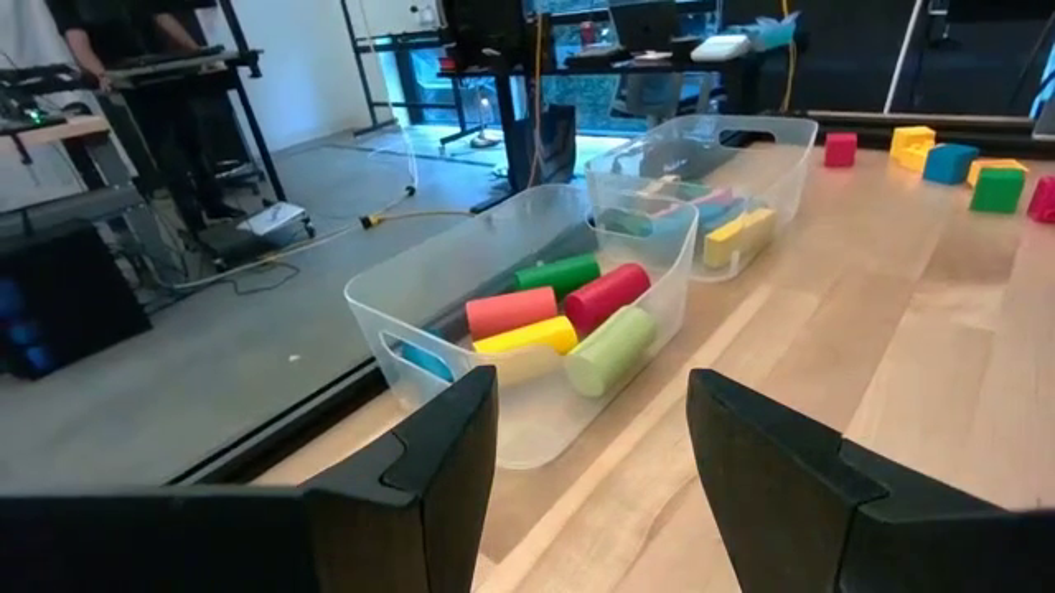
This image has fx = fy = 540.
Distance from the block at pixel <998, 190> to the orange cylinder at pixel <500, 313>? 43.9 centimetres
Quick question, how long is the green cylinder at pixel <605, 354>? 6.4 centimetres
How far is the red cube at pixel <841, 142> located from the green cylinder at pixel <605, 354>? 46.2 centimetres
Camera-wise, the green cylinder at pixel <605, 354> or the red cube at pixel <841, 142>, which is closer? The green cylinder
